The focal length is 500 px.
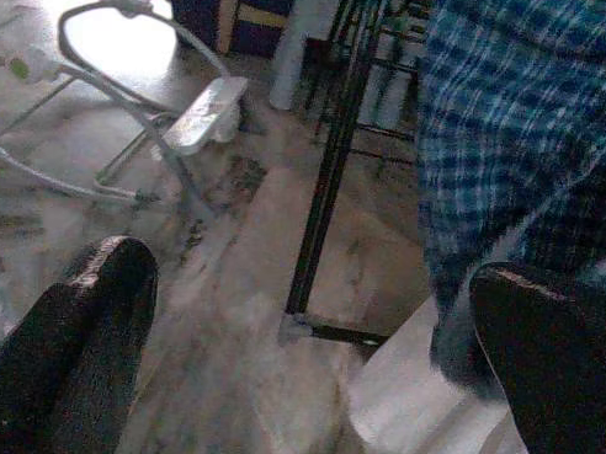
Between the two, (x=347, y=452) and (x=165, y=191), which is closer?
(x=347, y=452)

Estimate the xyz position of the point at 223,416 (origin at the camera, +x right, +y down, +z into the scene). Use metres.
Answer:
(-0.130, 0.310, 0.800)

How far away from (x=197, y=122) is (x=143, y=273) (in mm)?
1014

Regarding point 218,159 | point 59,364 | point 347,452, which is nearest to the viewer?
point 59,364

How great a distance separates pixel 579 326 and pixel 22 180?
118.8cm

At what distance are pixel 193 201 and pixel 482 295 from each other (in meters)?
0.948

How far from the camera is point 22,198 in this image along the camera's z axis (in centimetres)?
102.3

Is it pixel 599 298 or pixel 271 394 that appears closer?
pixel 599 298

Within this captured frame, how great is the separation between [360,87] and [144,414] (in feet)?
1.986

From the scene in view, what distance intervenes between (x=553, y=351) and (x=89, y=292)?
0.071 m

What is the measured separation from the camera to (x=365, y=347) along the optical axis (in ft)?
3.166

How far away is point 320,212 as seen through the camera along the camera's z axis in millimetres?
840

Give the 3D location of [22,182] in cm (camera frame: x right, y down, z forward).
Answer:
(-60.6, -9.6, 105.9)

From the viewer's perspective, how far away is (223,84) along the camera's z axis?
121.9 cm

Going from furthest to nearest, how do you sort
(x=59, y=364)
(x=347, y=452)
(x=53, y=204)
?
(x=53, y=204)
(x=347, y=452)
(x=59, y=364)

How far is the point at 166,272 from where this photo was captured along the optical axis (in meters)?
0.979

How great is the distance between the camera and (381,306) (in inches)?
41.47

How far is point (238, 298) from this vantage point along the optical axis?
3.206 feet

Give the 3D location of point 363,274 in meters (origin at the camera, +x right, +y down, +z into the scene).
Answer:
(0.134, 0.107, 1.111)

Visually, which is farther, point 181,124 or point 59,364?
point 181,124

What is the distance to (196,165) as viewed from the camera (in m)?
1.247

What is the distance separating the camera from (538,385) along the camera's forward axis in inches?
3.17

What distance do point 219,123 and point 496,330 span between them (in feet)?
3.431
